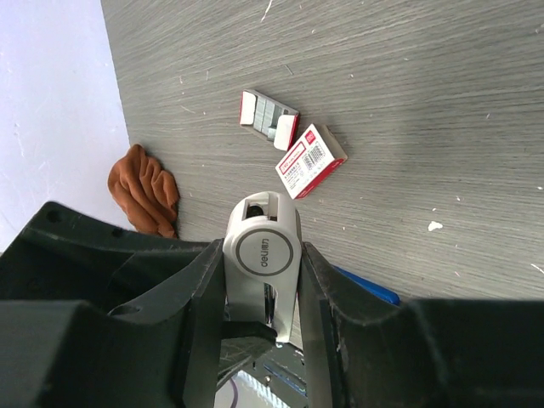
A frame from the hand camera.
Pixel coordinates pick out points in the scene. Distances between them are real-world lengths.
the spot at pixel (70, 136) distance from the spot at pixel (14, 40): 17.1 cm.
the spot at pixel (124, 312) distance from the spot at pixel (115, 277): 10.9 cm.
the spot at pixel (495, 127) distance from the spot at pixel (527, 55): 4.0 cm.
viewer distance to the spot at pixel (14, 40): 55.8 cm.
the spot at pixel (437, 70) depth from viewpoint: 21.5 cm.
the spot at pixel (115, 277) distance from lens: 17.1 cm.
